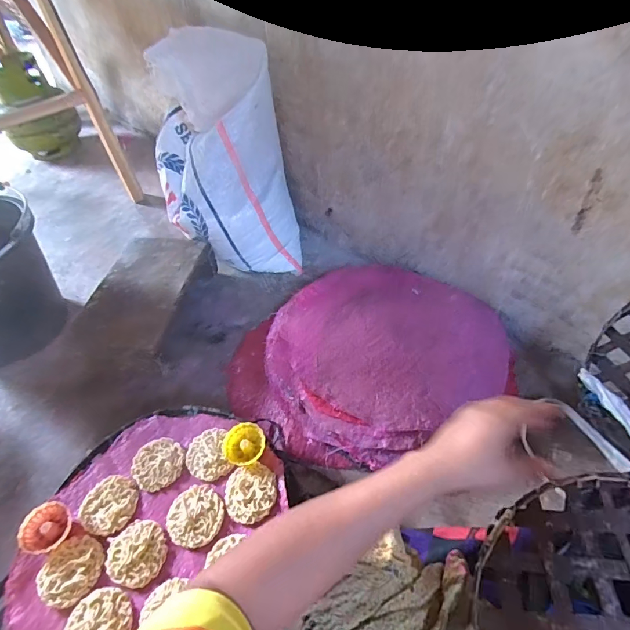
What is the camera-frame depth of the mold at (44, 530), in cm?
54.4
